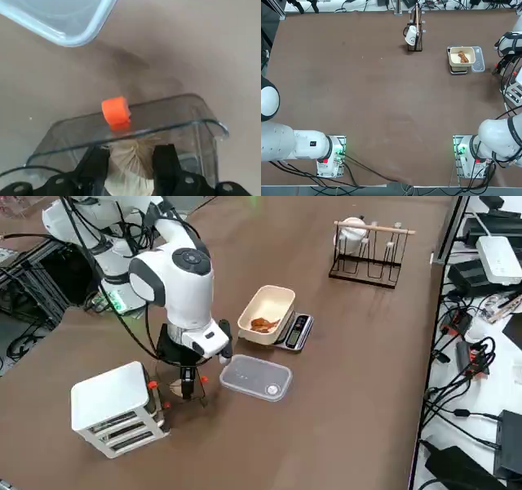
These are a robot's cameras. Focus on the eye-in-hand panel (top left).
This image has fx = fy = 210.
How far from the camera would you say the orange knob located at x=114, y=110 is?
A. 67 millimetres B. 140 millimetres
B
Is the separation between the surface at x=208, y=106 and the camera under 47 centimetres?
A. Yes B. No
A
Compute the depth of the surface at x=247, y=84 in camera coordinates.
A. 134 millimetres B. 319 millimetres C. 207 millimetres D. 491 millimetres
C
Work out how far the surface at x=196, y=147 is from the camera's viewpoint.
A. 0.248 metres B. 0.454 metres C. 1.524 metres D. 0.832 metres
A
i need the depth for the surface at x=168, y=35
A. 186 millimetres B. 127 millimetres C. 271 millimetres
A
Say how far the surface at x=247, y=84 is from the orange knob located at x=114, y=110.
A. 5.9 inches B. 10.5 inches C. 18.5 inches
A
